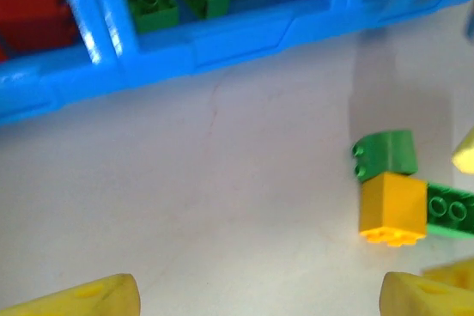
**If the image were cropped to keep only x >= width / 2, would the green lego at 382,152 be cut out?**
no

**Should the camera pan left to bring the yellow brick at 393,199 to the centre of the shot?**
no

